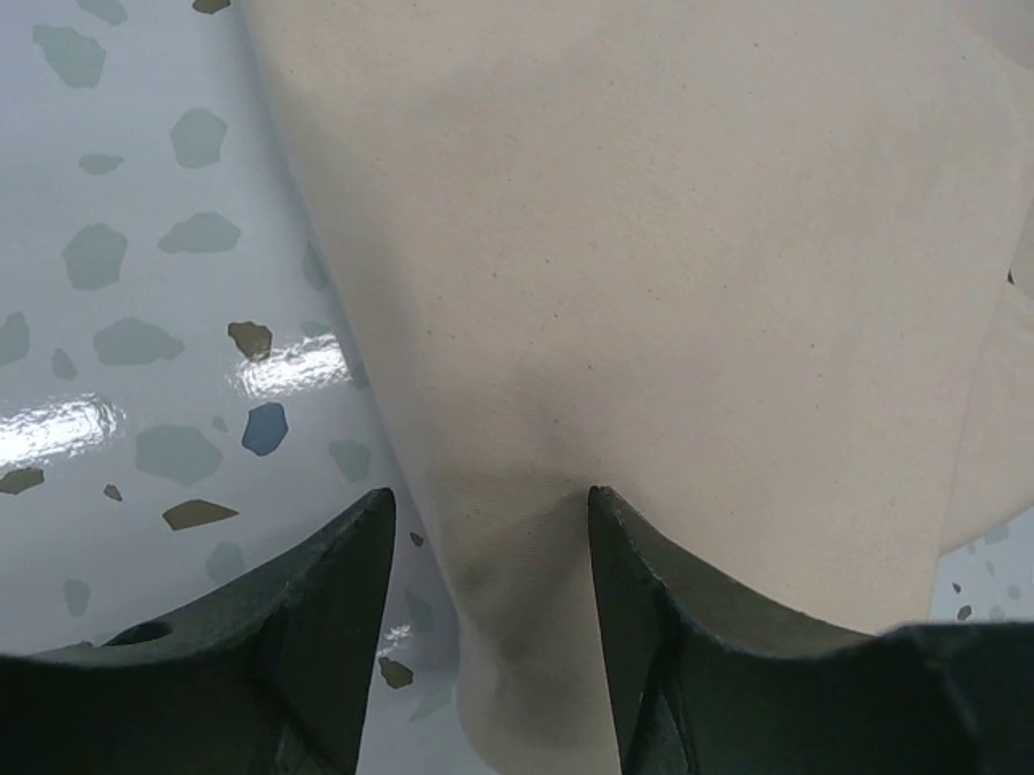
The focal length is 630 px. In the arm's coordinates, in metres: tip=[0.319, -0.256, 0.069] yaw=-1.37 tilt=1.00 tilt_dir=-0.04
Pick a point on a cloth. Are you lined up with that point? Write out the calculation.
Cloth: pixel (672, 251)
Where the gripper would land if lowered vertically: (481, 495)
Error right in the picture ≈ 0.052 m
Error up in the picture ≈ 0.067 m
Picture right, in the arm's axes = (cos(yaw), sin(yaw)) = (cos(-1.37), sin(-1.37)) = (0.199, -0.980)
Picture up, in the arm's axes = (-sin(yaw), cos(yaw)) = (0.980, 0.199)
Move = error right × picture right + error up × picture up = 0.052 × (0.199, -0.980) + 0.067 × (0.980, 0.199) = (0.076, -0.038) m
Goal = tip + move = (0.319, -0.256) + (0.076, -0.038) = (0.395, -0.294) m
Length of the move = √(0.076² + (-0.038)²) = 0.085 m
Lined up (within 0.02 m)? 0.085 ≥ 0.02, so no
